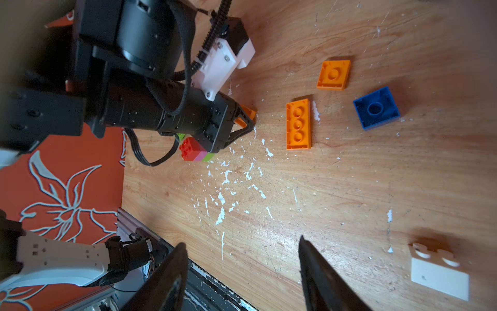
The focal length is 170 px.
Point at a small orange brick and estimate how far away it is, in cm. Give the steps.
Position in the image: (334, 75)
Edges: (320, 72), (347, 77)
Size in pixels = √((347 - 320)² + (77 - 72)²) = 27 px
Physical size ≈ 3.4 cm
Distance from the camera = focal length · physical size / size in pixels = 170 · 3.4 / 27 = 21.4 cm
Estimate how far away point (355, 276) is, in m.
0.20
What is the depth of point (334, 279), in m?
0.07
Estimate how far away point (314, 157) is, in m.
0.24
